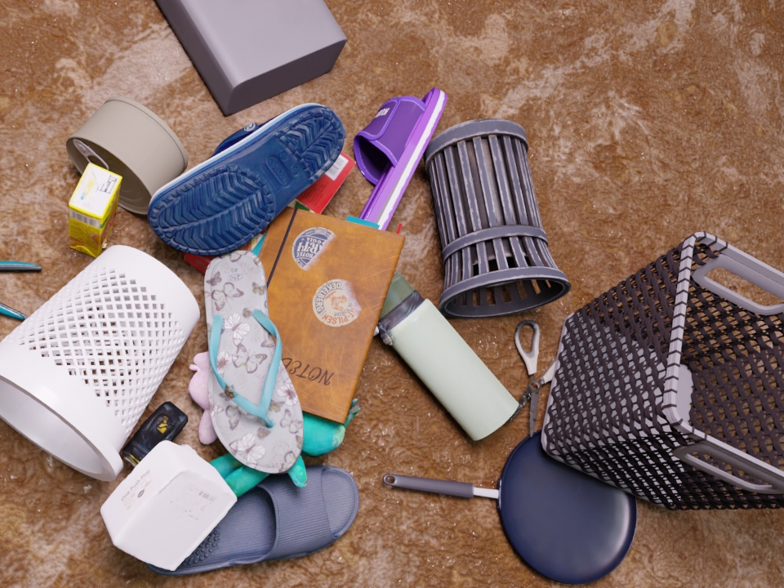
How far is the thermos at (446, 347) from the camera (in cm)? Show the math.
Edges: (385, 298), (502, 426)
Actual span parallel to the image plane ≈ 22.2 cm
Span in pixels = √((502 - 385)² + (426 - 298)²) = 173 px
Focal length ≈ 750 px
Distance from the camera = focal length × actual span / span in pixels = 750 × 22.2 / 173 = 96.2 cm
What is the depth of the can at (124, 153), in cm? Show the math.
Edges: (91, 116), (167, 183)
Actual span parallel to the image plane ≈ 12.3 cm
Span in pixels = √((167 - 91)² + (183 - 116)²) = 101 px
Distance from the camera = focal length × actual span / span in pixels = 750 × 12.3 / 101 = 91.3 cm
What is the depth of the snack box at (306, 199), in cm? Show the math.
Edges: (191, 266), (356, 161)
Actual span parallel to the image plane ≈ 25.1 cm
Span in pixels = √((356 - 191)² + (266 - 161)²) = 196 px
Distance from the camera = focal length × actual span / span in pixels = 750 × 25.1 / 196 = 96.0 cm
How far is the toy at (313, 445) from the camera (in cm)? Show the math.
Edges: (221, 475), (359, 406)
Actual span parallel to the image plane ≈ 17.7 cm
Span in pixels = √((359 - 221)² + (475 - 406)²) = 154 px
Distance from the camera = focal length × actual span / span in pixels = 750 × 17.7 / 154 = 86.2 cm
